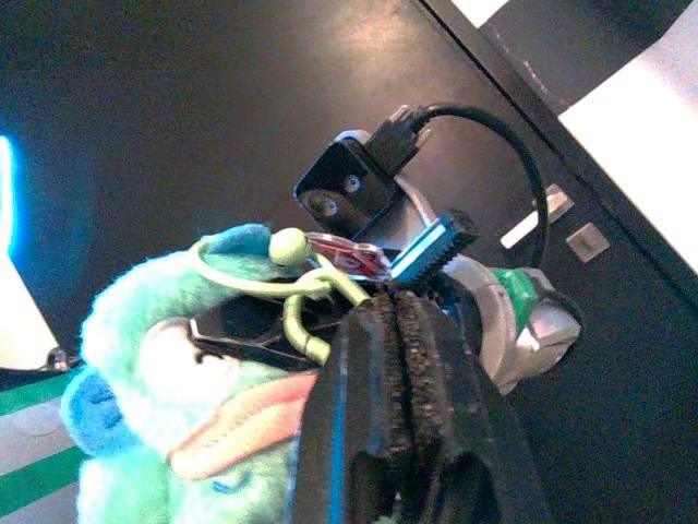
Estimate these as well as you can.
**How far do you reckon the spot at pixel x=265, y=416 is from the spot at pixel x=106, y=407? (Unit: m)**
0.041 metres

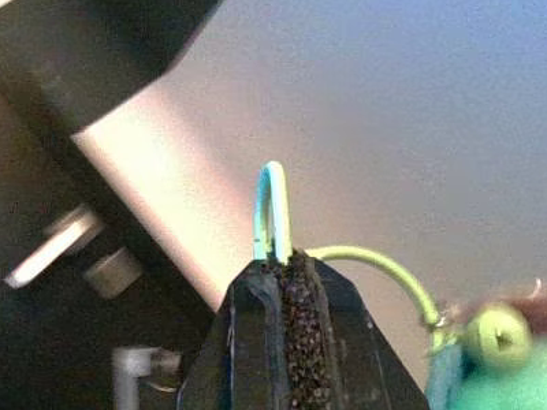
**How far do you reckon the spot at pixel x=298, y=409 is from the spot at pixel x=307, y=274? (Unit: m)**
0.028 metres

